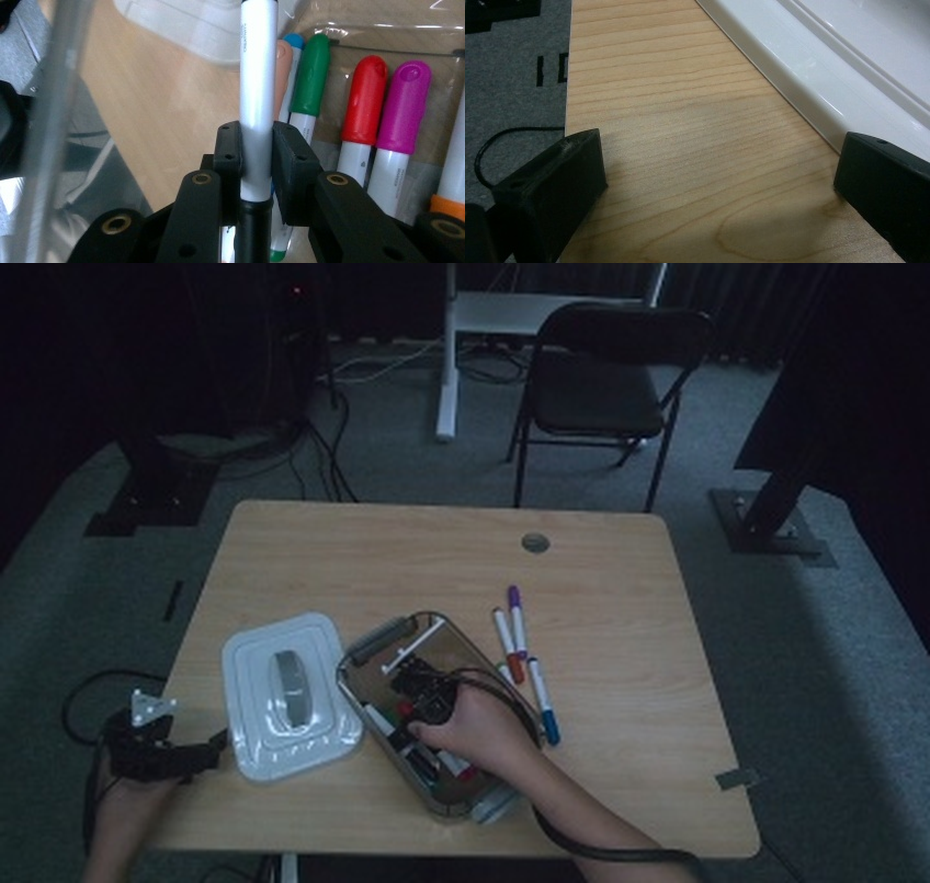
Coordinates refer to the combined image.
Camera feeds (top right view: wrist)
the lid located at (x=850, y=71) distance from viewpoint (metres) = 0.117
spatial distance the lid located at (x=850, y=71) to the spot at pixel (x=822, y=249) (metres) = 0.084
the spot at pixel (x=652, y=180) distance to camera (metres) = 0.100
nearer the camera, the spot at pixel (x=495, y=155) or the spot at pixel (x=843, y=215) = spot at pixel (x=843, y=215)
the spot at pixel (x=822, y=249) camera distance (metres) = 0.089
